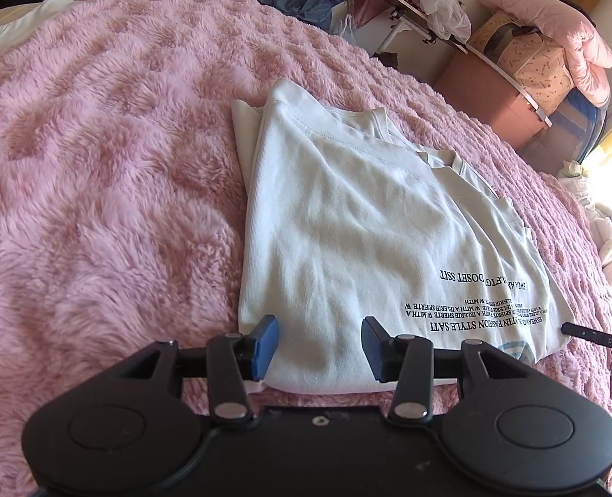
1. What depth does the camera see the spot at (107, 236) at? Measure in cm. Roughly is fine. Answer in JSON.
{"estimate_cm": 14}
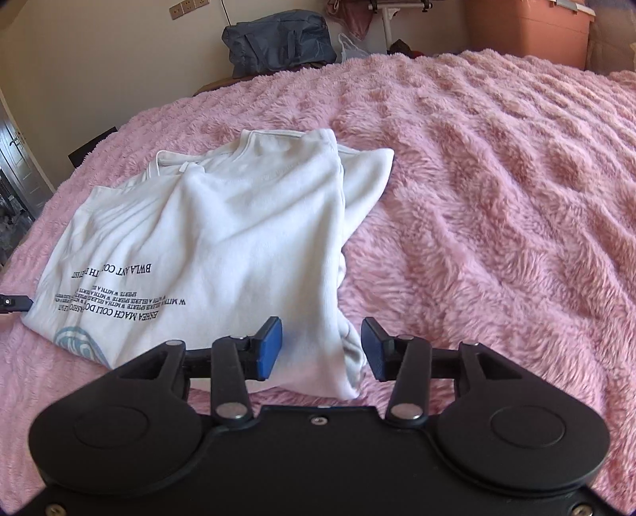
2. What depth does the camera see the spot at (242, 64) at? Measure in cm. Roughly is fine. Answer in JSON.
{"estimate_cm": 118}
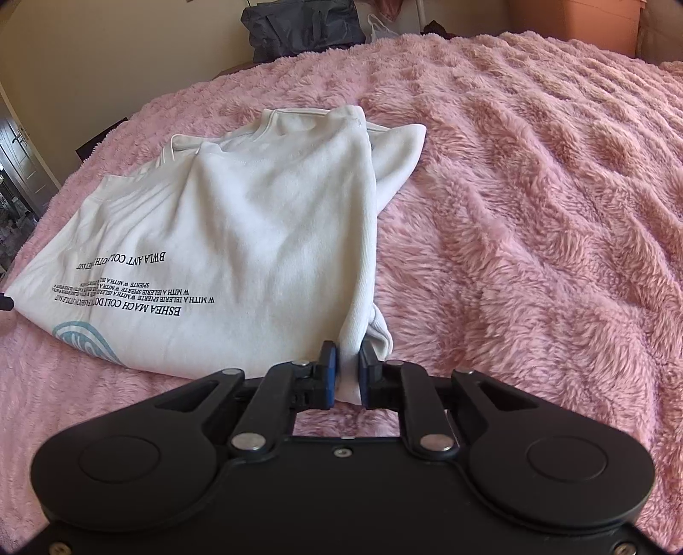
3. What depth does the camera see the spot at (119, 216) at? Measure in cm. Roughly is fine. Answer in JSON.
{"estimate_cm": 29}
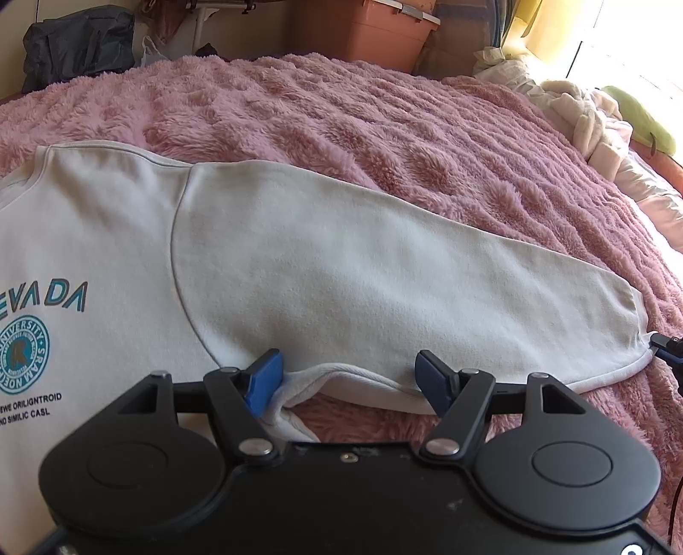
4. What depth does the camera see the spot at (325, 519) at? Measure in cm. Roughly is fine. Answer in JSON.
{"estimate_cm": 4}
